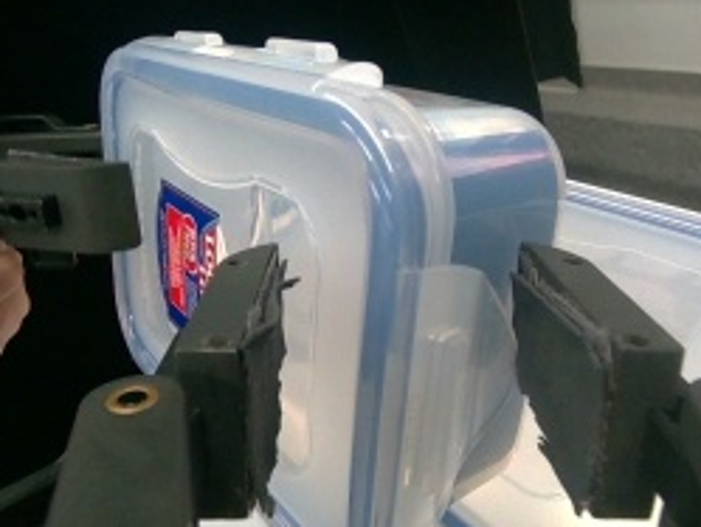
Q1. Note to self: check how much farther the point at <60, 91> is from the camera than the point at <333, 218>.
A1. 0.95 meters

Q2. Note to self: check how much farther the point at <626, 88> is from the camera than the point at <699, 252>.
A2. 1.55 meters

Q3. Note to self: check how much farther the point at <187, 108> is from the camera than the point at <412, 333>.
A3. 0.06 meters

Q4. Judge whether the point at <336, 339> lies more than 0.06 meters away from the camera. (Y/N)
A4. Y

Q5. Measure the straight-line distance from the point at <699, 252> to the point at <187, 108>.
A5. 0.15 meters

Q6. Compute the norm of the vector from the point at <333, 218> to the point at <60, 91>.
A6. 1.10 meters

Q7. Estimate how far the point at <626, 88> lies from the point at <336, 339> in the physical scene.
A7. 1.88 meters

